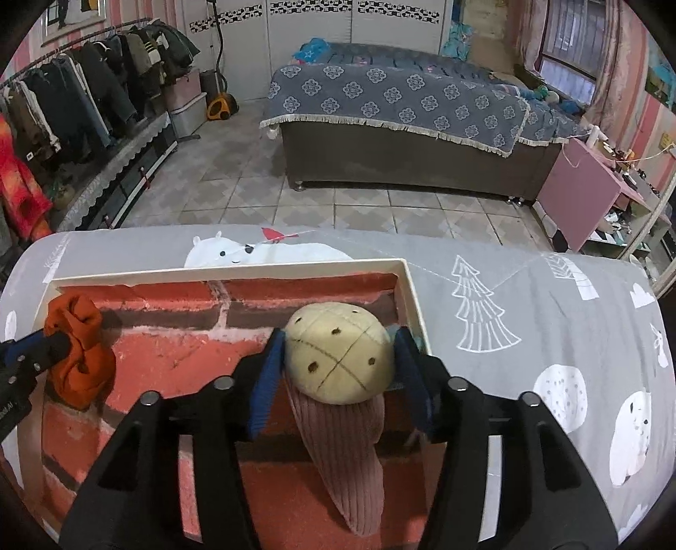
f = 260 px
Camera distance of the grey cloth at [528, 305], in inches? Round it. It's roughly 6 inches from the lens.
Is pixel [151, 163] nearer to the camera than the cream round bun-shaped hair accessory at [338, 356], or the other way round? That would be the cream round bun-shaped hair accessory at [338, 356].
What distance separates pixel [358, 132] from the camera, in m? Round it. The camera is 1.12 metres from pixel [358, 132].
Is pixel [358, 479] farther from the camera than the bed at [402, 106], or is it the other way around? The bed at [402, 106] is farther.
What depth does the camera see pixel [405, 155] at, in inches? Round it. Pixel [405, 155] sits about 48 inches away.
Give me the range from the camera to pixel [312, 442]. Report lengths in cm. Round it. Its depth is about 10 centimetres.
